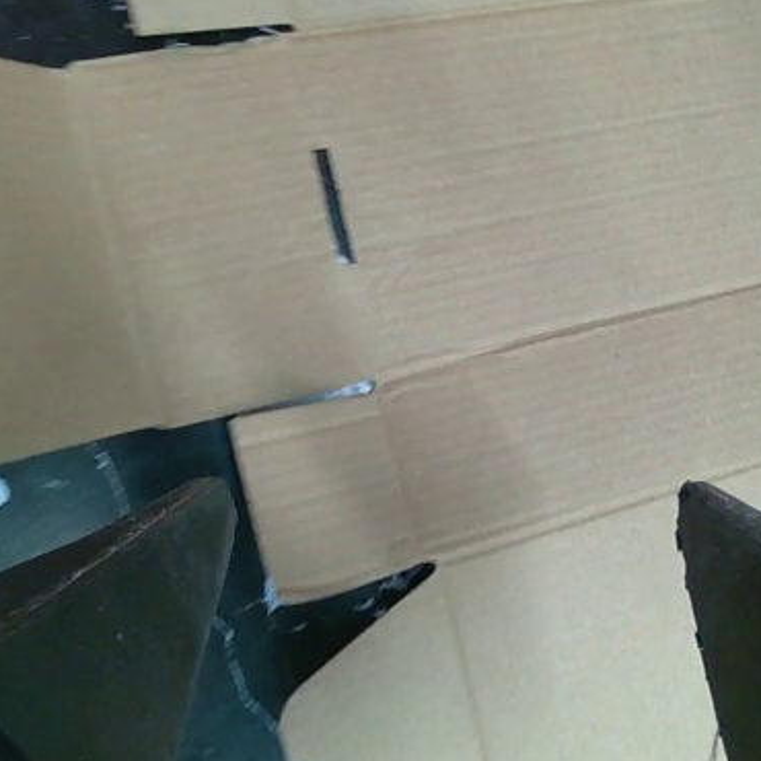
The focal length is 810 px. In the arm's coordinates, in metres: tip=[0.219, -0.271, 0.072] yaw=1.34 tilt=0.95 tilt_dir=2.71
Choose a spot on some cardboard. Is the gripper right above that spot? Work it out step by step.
Cardboard: pixel (628, 225)
Spot straight below the gripper: (389, 482)
Error right in the image ≈ 0.066 m
Error up in the image ≈ 0.072 m
Image right, in the arm's axes = (cos(yaw), sin(yaw)) = (cos(1.34), sin(1.34)) = (0.229, 0.973)
Image up, in the arm's axes = (-sin(yaw), cos(yaw)) = (-0.973, 0.229)
Move = error right × image right + error up × image up = 0.066 × (0.229, 0.973) + 0.072 × (-0.973, 0.229) = (-0.055, 0.081) m
New position = tip + move = (0.219, -0.271) + (-0.055, 0.081) = (0.164, -0.190) m
Distance to move = √((-0.055)² + 0.081²) = 0.098 m
Lined up (within 0.02 m)? 0.098 ≥ 0.02, so no
